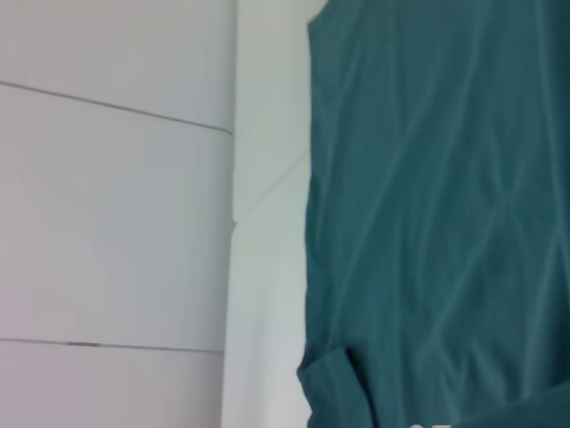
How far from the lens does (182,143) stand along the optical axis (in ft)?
3.131

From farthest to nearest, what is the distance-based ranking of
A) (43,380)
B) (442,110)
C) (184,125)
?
(184,125) > (43,380) > (442,110)

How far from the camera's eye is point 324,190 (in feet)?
1.796

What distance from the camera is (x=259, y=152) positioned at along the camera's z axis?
32.20 inches

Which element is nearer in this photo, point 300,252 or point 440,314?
point 440,314

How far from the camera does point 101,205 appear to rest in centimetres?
87.6

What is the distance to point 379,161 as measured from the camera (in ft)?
1.508

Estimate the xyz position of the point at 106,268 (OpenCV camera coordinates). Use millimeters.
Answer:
(-290, 83, 858)

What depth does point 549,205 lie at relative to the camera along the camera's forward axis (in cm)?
28.5

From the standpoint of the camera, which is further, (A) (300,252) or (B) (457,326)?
(A) (300,252)

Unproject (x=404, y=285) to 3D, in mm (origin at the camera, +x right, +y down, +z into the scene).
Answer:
(85, 51, 399)

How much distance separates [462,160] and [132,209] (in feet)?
2.144

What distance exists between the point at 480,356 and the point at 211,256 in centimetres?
65.8

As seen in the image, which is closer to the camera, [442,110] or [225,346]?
[442,110]

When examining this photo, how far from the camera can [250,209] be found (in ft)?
2.699

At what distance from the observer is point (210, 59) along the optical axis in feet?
3.336

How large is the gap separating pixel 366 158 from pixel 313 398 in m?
0.220

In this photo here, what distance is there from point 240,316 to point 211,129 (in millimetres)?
364

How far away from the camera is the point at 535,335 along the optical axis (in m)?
0.277

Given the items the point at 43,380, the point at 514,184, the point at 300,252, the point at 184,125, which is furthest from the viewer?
the point at 184,125

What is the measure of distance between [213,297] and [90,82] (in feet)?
1.362

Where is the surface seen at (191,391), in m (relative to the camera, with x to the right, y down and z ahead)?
(-0.157, 0.281, 0.870)

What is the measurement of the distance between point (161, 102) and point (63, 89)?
158 mm
